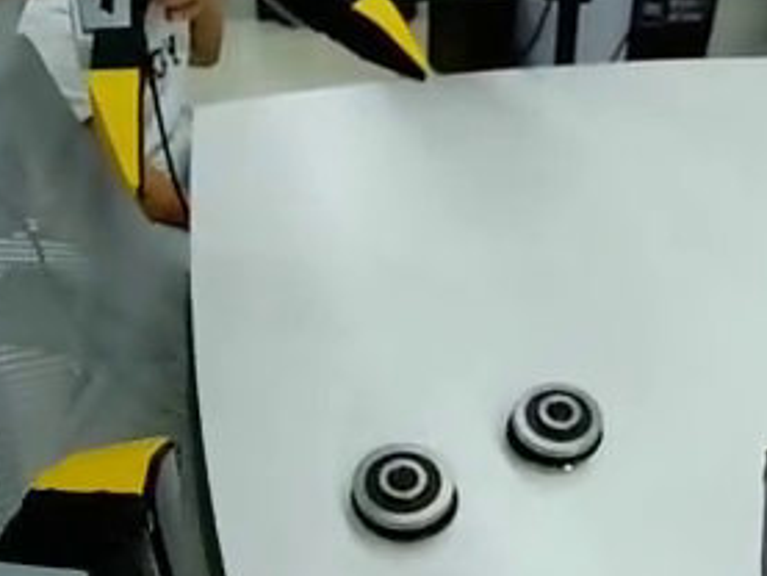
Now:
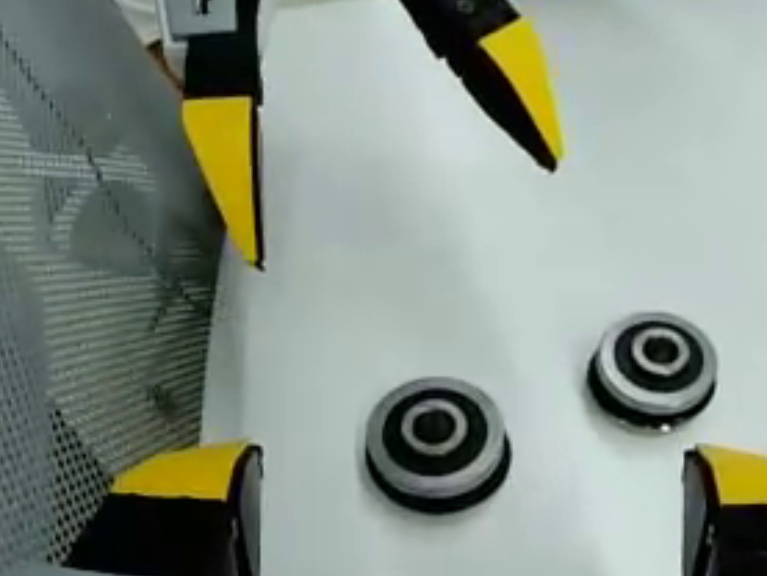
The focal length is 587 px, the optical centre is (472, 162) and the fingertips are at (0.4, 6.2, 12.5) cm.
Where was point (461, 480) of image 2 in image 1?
[425, 515]
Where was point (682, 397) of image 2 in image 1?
[578, 444]
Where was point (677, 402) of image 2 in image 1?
[575, 448]
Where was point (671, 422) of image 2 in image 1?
[572, 463]
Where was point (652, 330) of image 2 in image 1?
[552, 397]
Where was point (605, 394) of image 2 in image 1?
[520, 446]
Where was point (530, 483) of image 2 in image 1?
[475, 516]
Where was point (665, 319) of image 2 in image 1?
[562, 388]
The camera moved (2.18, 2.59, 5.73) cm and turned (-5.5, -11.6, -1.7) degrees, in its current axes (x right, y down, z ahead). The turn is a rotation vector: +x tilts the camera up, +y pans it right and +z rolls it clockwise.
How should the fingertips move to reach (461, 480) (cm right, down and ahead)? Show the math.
Match in image 1: (425, 515)
Lens distortion: too large to triangulate
Depth by eye ≈ 14.6 cm
Right of the camera ≈ -0.3 cm
Down from the camera ≈ 8.8 cm
Offset = (right, down, depth) − fingertips = (-0.3, 8.8, 14.6) − (0.4, 6.2, 12.5) = (-0.7, 2.6, 2.1) cm
Is that point where the fingertips would close? no
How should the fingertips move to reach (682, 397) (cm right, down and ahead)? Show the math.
Match in image 1: (578, 444)
Lens distortion: too large to triangulate
Depth by eye ≈ 16.5 cm
Right of the camera ≈ 6.6 cm
Down from the camera ≈ 7.4 cm
Offset = (right, down, depth) − fingertips = (6.6, 7.4, 16.5) − (0.4, 6.2, 12.5) = (6.2, 1.2, 4.0) cm
Is that point where the fingertips would close? no
